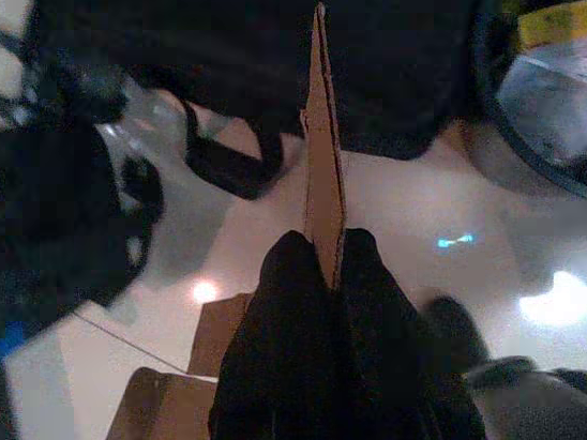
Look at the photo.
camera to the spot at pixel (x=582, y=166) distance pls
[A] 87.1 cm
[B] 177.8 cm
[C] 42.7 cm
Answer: [C]
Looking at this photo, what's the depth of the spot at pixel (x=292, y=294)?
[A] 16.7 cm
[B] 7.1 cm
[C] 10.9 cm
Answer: [B]
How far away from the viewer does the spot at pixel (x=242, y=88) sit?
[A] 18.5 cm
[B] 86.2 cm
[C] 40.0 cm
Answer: [C]
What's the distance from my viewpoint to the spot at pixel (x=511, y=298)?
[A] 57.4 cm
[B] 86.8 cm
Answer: [A]
